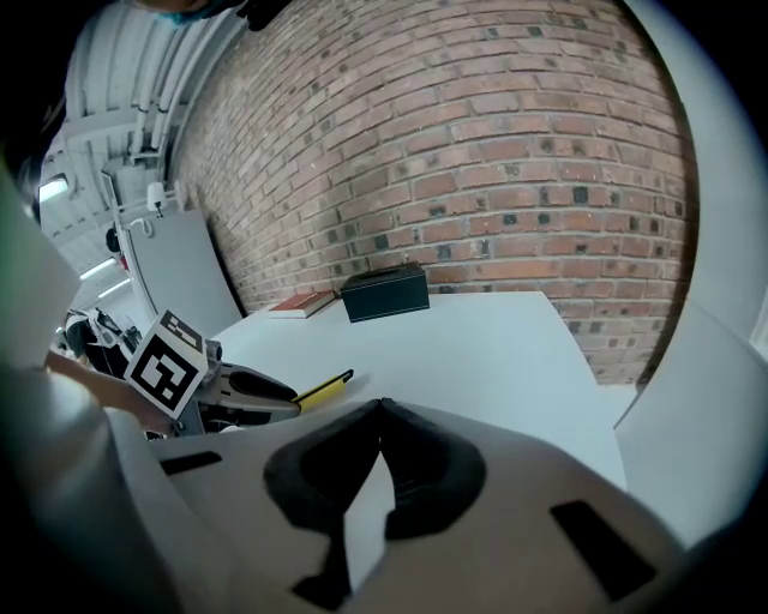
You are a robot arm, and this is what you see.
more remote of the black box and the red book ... red book
